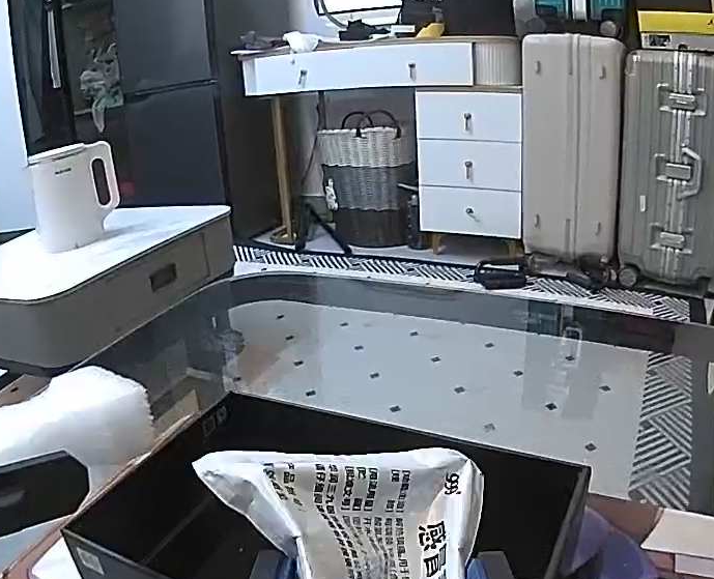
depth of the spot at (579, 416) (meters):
0.42
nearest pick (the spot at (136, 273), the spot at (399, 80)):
spot at (136, 273)
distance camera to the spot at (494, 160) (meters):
1.93
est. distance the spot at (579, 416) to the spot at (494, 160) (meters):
1.61
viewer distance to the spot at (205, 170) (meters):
2.35
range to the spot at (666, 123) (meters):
1.62
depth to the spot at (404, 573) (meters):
0.11
